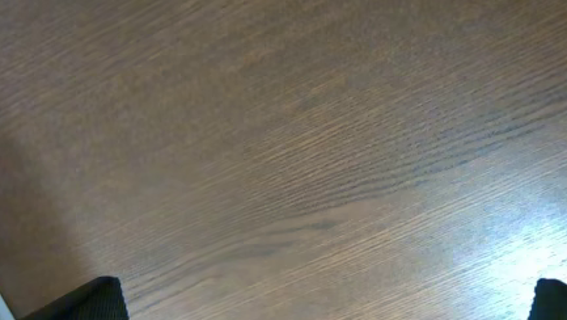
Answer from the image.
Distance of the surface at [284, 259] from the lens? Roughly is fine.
33 centimetres
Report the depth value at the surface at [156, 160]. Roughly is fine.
33 centimetres
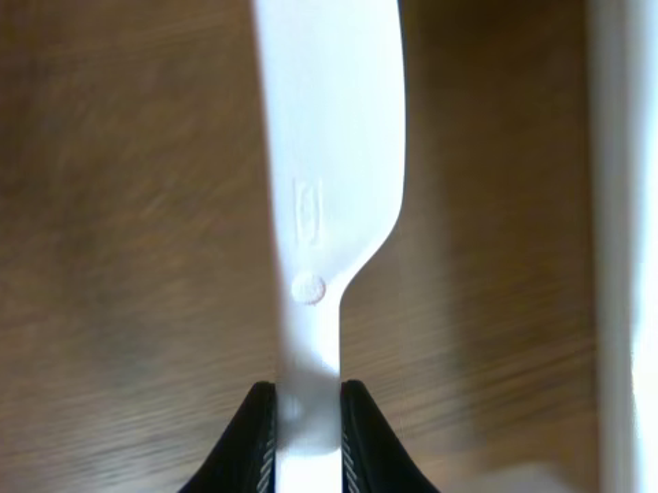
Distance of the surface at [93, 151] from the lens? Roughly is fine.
14 centimetres
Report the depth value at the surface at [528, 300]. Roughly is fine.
18 centimetres
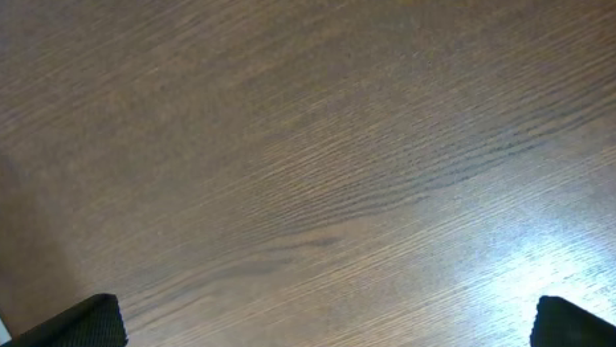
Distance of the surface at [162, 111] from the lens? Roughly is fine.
31 centimetres
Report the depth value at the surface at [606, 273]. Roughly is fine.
31 centimetres
